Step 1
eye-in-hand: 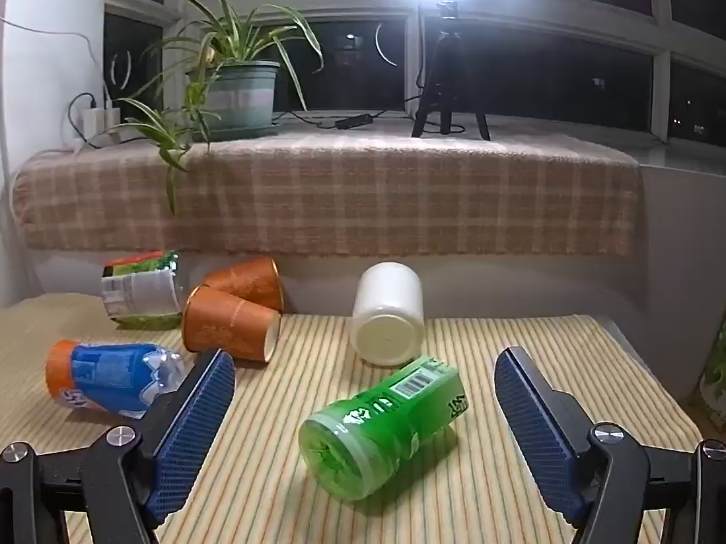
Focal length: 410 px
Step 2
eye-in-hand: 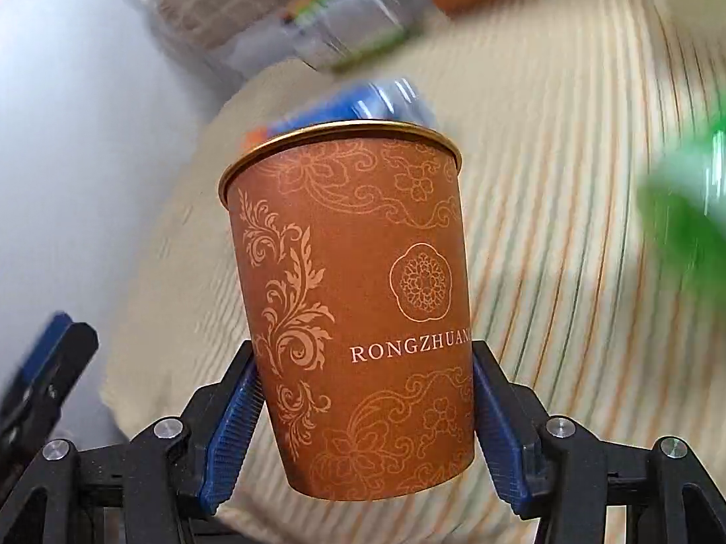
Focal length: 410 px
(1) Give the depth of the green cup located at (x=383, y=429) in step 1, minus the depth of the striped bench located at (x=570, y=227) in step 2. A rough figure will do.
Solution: 54 mm
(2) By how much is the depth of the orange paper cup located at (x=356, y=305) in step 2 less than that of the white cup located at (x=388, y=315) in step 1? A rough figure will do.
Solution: 270 mm
